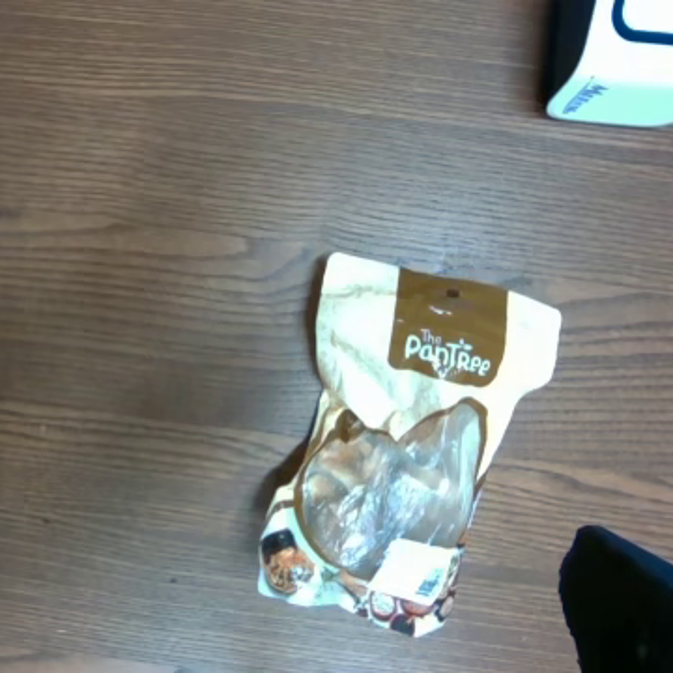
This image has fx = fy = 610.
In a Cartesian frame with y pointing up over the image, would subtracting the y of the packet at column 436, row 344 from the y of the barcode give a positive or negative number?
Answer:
Negative
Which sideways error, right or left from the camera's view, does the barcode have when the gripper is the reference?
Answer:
Right
